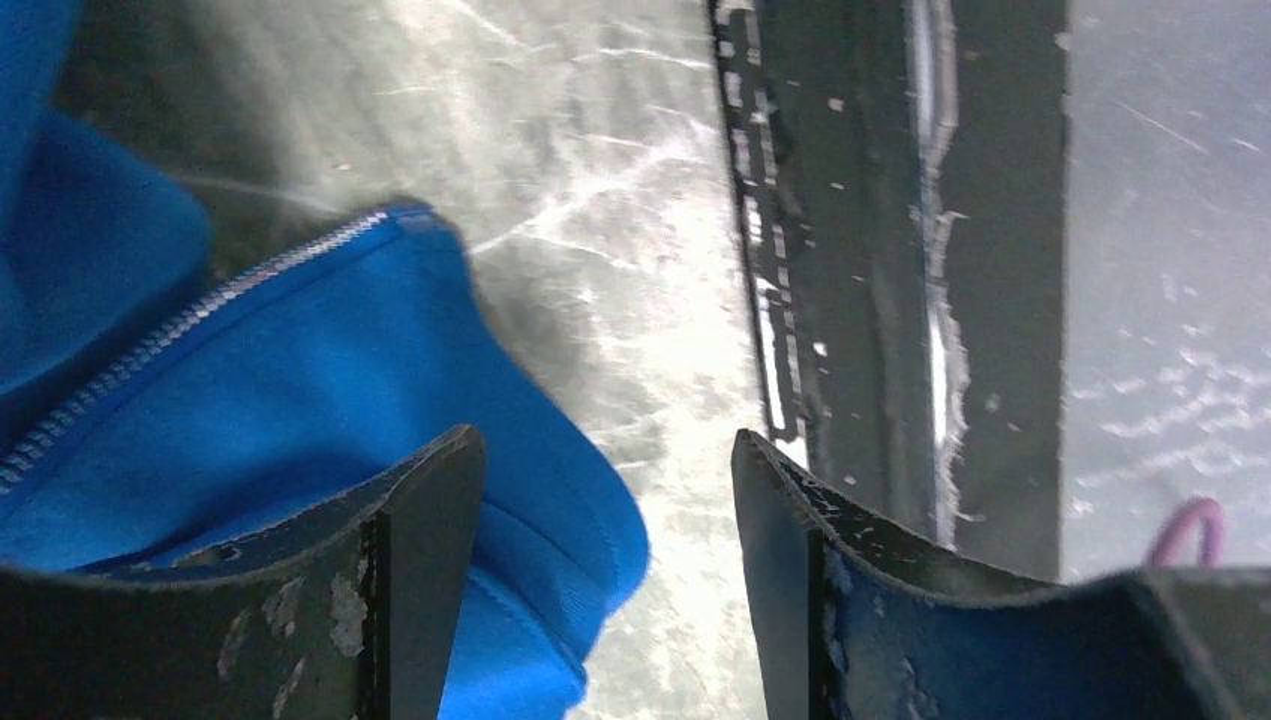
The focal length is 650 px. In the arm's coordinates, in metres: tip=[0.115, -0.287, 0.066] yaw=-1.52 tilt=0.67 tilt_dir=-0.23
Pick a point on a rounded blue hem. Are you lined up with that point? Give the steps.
Rounded blue hem: pixel (525, 495)
Going straight down, the gripper lands at: (576, 374)
Error right in the picture ≈ -0.019 m
Error up in the picture ≈ -0.033 m
Picture right, in the arm's axes = (cos(yaw), sin(yaw)) = (cos(-1.52), sin(-1.52)) = (0.051, -0.999)
Picture up, in the arm's axes = (-sin(yaw), cos(yaw)) = (0.999, 0.051)
Move = error right × picture right + error up × picture up = -0.019 × (0.051, -0.999) + (-0.033) × (0.999, 0.051) = (-0.034, 0.017) m
New position = tip + move = (0.115, -0.287) + (-0.034, 0.017) = (0.081, -0.270) m
Distance to move = √((-0.034)² + 0.017²) = 0.038 m
Lined up (within 0.02 m)? 0.038 ≥ 0.02, so no
